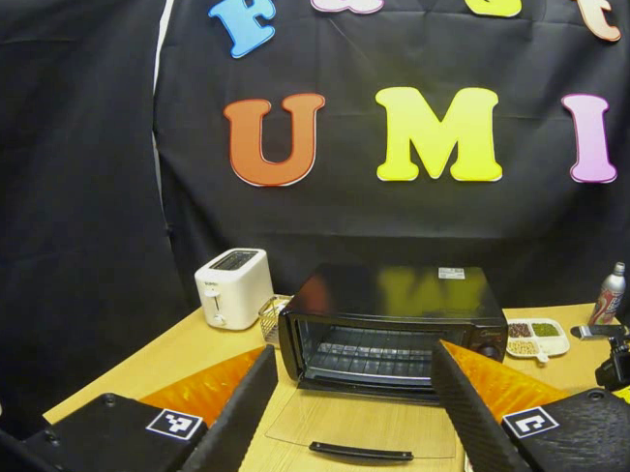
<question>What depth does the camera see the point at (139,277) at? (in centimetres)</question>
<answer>82.9 centimetres</answer>
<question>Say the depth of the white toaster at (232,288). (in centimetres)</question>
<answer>62.2 centimetres</answer>
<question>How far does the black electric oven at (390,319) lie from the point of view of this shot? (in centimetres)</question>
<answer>37.4 centimetres</answer>
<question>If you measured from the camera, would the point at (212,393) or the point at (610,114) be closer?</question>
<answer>The point at (212,393)</answer>
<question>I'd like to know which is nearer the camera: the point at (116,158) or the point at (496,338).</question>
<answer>The point at (496,338)</answer>
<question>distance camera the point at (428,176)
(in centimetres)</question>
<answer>70.8 centimetres</answer>
